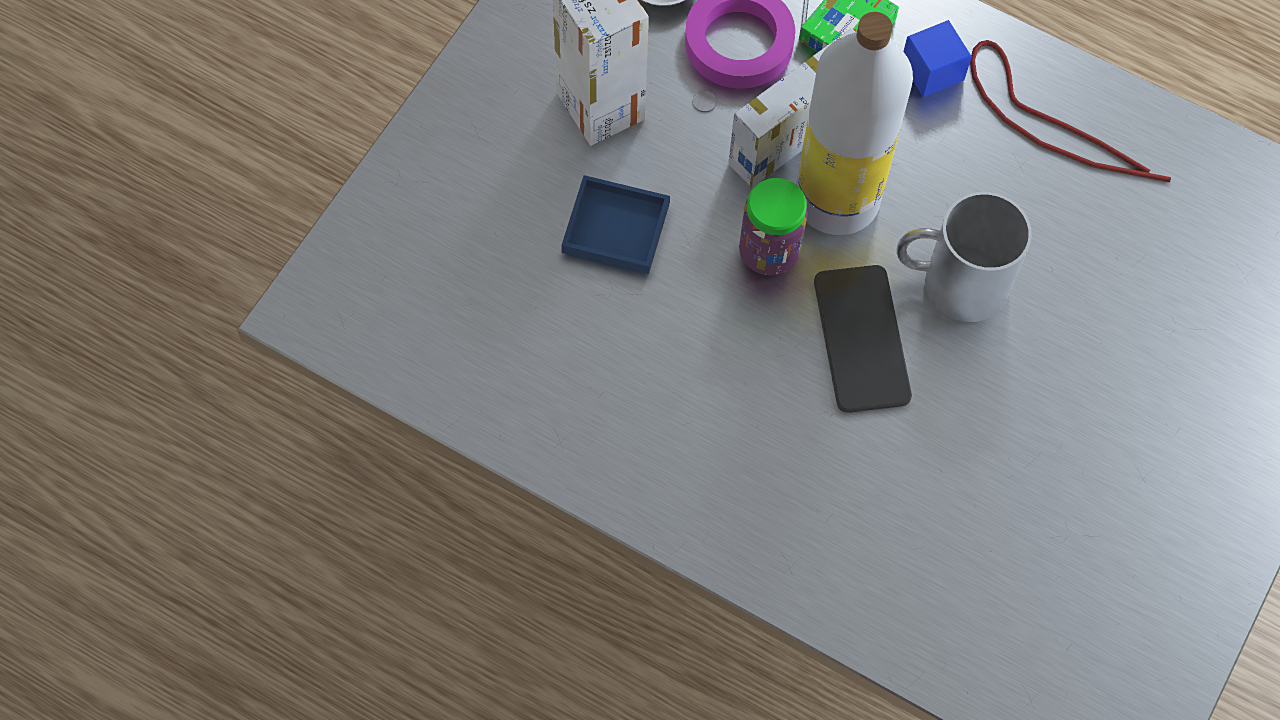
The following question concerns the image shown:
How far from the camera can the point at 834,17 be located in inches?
82.35

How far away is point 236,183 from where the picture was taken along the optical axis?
2729mm

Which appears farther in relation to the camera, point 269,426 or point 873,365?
point 269,426

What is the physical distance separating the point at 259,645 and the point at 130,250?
58.8 centimetres

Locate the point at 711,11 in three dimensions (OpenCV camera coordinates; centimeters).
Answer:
(7.5, -36.7, 209.7)

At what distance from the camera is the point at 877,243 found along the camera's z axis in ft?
6.60

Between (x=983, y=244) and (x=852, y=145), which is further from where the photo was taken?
(x=983, y=244)

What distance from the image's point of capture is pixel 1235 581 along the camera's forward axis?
1873mm

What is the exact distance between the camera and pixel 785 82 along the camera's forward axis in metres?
1.97

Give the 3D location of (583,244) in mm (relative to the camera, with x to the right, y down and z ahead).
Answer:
(-57, -116, 2003)

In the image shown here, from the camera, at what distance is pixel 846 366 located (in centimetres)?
194.8

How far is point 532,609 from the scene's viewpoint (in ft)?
8.17

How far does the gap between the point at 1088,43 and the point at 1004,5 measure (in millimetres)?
132

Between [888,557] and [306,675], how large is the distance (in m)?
0.89

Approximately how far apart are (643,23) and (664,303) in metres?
0.28

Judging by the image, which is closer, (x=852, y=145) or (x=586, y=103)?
(x=852, y=145)

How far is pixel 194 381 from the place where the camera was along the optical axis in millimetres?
2608
